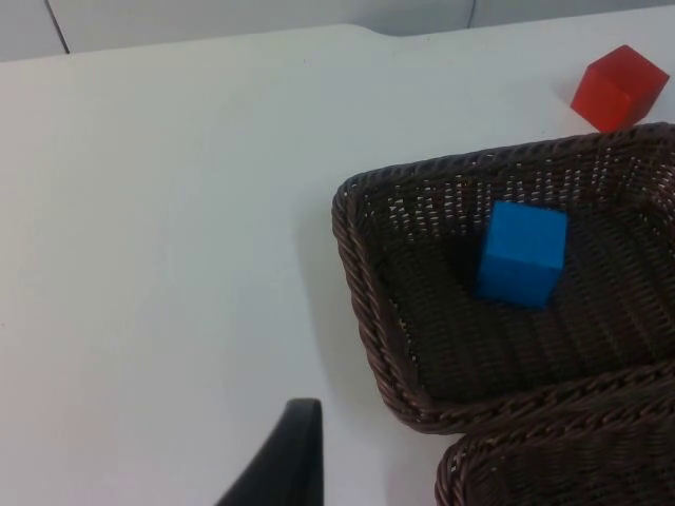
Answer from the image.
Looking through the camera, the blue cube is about 424 mm away.
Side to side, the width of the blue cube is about 52 mm.
